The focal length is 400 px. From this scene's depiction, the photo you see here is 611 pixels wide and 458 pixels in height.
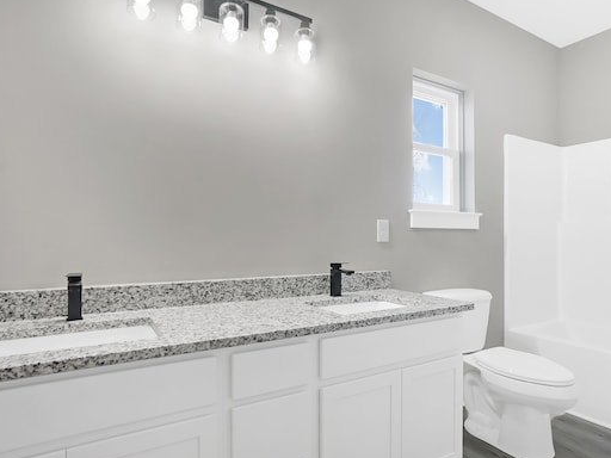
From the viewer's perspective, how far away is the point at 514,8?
8.47ft

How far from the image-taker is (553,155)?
9.80 ft

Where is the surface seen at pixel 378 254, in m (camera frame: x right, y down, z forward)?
(0.39, 0.14, 2.11)

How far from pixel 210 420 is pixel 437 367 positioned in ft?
3.00

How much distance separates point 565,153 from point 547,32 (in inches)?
35.2

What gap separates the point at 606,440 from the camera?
2.11 metres

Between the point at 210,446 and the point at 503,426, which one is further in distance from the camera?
the point at 503,426

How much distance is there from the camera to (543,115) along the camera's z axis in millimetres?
2976

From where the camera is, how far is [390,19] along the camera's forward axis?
7.16 feet

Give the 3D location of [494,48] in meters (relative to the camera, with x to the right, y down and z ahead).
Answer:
(1.28, -1.22, 2.67)

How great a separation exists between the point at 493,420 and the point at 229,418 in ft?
5.42

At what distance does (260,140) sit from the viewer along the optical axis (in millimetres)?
1787

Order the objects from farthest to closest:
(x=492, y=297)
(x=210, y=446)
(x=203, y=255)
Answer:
(x=492, y=297), (x=203, y=255), (x=210, y=446)

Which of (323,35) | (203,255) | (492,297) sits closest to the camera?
(203,255)

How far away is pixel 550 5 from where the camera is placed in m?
2.53

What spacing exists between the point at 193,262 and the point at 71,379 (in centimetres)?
73

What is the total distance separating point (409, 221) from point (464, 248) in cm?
52

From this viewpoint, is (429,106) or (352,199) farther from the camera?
(429,106)

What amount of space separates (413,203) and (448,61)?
0.91 metres

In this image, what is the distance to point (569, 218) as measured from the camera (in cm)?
296

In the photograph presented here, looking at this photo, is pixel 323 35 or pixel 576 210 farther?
pixel 576 210

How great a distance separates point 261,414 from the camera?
1.17 m

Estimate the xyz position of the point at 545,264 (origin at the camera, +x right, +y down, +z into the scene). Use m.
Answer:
(1.78, 0.26, 2.92)
